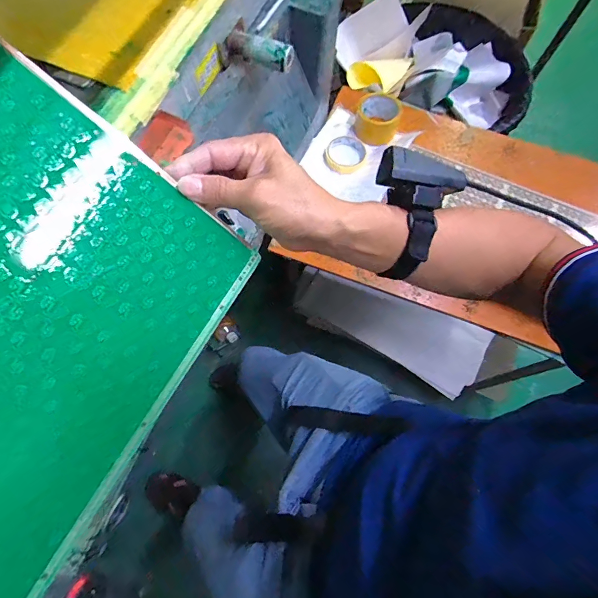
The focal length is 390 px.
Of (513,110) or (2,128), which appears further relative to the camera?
(513,110)

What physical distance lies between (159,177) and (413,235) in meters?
0.206

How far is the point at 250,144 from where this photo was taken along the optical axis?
0.293 metres

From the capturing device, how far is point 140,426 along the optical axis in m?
0.275

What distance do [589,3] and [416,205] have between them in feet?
4.759

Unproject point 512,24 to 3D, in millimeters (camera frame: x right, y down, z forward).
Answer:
(935, -1205, 1721)

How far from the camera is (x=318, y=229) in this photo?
11.79 inches

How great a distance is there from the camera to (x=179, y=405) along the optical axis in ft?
4.202

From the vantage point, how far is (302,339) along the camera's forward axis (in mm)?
1288

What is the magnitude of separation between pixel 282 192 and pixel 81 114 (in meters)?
0.142

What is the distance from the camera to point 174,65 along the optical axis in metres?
0.479

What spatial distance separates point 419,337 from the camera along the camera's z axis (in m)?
1.188

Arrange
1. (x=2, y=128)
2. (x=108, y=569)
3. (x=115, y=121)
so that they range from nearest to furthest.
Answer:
(x=2, y=128) → (x=115, y=121) → (x=108, y=569)

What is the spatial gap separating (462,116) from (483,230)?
806 mm

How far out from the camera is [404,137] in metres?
0.852

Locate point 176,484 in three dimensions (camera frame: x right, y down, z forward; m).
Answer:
(-0.370, 0.559, 1.182)

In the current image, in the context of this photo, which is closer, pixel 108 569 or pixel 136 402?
pixel 136 402

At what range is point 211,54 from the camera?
1.756 feet

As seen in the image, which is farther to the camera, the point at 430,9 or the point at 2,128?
the point at 430,9

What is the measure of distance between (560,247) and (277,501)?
456 mm

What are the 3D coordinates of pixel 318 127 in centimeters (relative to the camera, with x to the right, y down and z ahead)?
(4.1, -35.6, 81.4)

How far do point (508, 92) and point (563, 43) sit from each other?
55.3 centimetres

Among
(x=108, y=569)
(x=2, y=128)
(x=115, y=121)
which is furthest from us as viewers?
(x=108, y=569)
